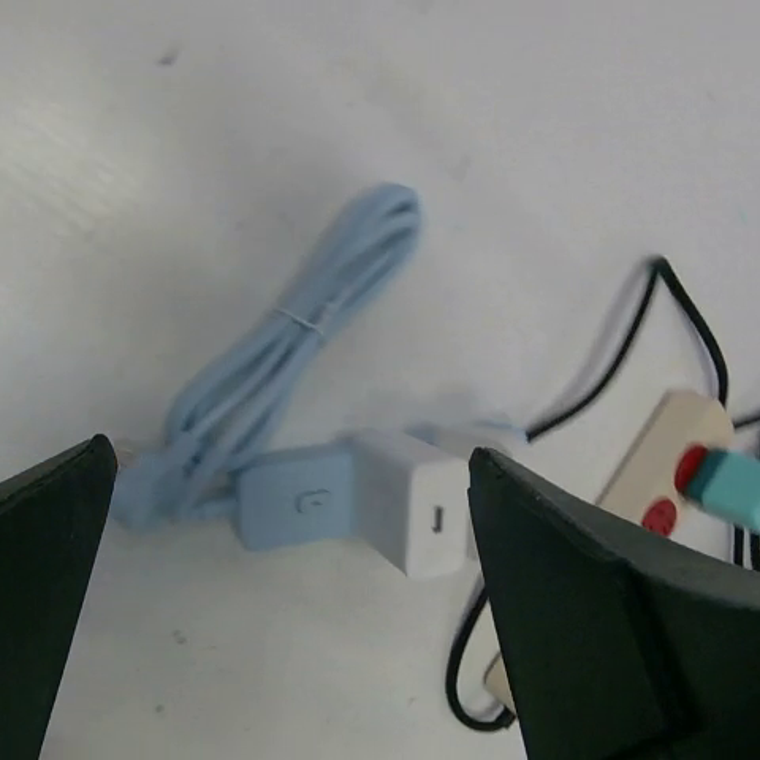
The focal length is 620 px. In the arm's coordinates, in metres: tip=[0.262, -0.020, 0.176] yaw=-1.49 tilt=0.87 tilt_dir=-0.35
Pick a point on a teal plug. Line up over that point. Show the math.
Teal plug: pixel (740, 490)
Going straight down, the gripper lands at: (153, 383)
Offset right in the picture ≈ 0.344 m
Offset up in the picture ≈ -0.072 m
Picture right, in the arm's axes = (cos(yaw), sin(yaw)) = (cos(-1.49), sin(-1.49)) = (0.081, -0.997)
Picture up, in the arm's axes = (-sin(yaw), cos(yaw)) = (0.997, 0.081)
Move = offset right * picture right + offset up * picture up = 0.344 * (0.081, -0.997) + (-0.072) * (0.997, 0.081) = (-0.044, -0.349) m
Goal = tip + move = (0.262, -0.020) + (-0.044, -0.349) = (0.218, -0.369) m
Length of the move = sqrt((-0.044)^2 + (-0.349)^2) = 0.352 m
Lined up to begin with (within 0.02 m)? 0.352 >= 0.02, so no
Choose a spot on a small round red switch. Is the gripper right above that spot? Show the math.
Small round red switch: pixel (659, 518)
Going straight down, the gripper lands at: (153, 383)
Offset right in the picture ≈ 0.322 m
Offset up in the picture ≈ -0.099 m
Picture right, in the arm's axes = (cos(yaw), sin(yaw)) = (cos(-1.49), sin(-1.49)) = (0.081, -0.997)
Picture up, in the arm's axes = (-sin(yaw), cos(yaw)) = (0.997, 0.081)
Move = offset right * picture right + offset up * picture up = 0.322 * (0.081, -0.997) + (-0.099) * (0.997, 0.081) = (-0.073, -0.329) m
Goal = tip + move = (0.262, -0.020) + (-0.073, -0.329) = (0.189, -0.349) m
Length of the move = sqrt((-0.073)^2 + (-0.329)^2) = 0.337 m
Lined up (within 0.02 m)? 0.337 >= 0.02, so no
